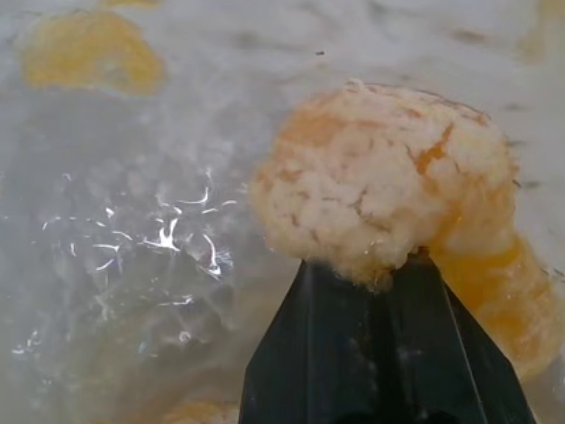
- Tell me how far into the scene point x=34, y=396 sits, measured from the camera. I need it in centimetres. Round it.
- Depth: 11 centimetres.
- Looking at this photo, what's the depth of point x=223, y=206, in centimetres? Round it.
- 11 centimetres.
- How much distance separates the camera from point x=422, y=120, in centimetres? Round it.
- I'd say 8 centimetres.
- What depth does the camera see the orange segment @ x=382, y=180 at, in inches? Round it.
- About 3 inches.
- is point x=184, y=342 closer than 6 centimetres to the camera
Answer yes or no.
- No
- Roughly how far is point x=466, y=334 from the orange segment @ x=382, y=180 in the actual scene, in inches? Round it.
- Roughly 1 inch in a straight line.
